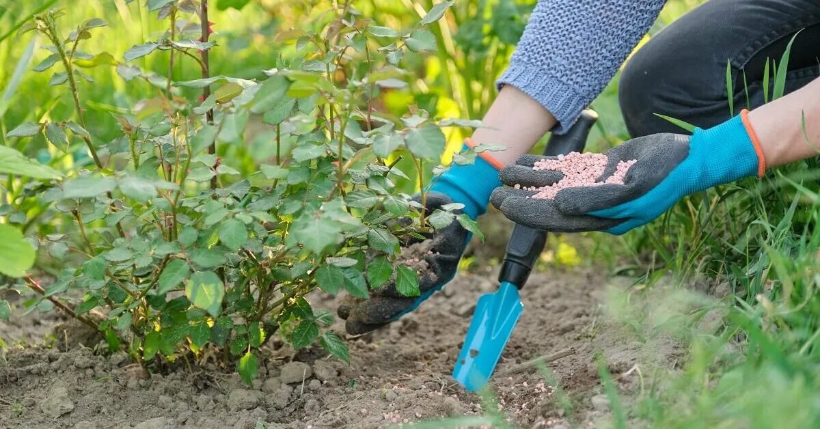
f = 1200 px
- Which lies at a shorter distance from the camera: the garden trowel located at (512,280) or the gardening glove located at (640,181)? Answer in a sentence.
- The gardening glove is closer to the camera.
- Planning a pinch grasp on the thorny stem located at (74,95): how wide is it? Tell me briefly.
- Best guess: 6 millimeters.
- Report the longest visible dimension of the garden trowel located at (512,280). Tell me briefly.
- around 283 millimeters
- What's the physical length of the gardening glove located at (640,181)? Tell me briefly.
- 220 millimeters or so.
